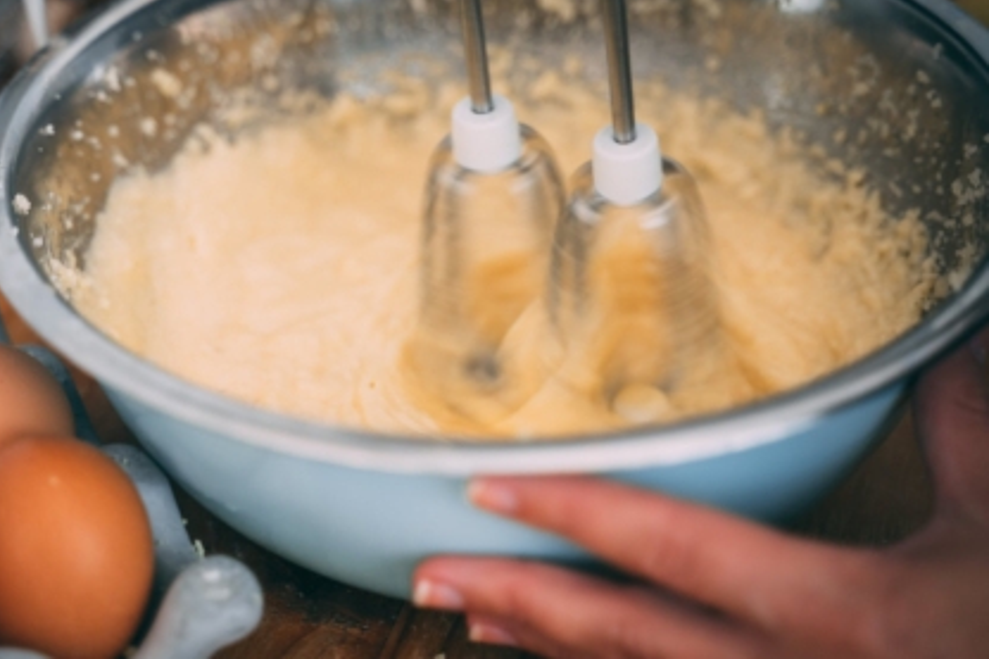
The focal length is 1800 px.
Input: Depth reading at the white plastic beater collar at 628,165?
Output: about 442 mm
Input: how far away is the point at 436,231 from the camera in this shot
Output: about 505 mm
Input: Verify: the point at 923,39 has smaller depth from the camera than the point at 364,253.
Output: yep
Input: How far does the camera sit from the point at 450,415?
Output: about 510 mm
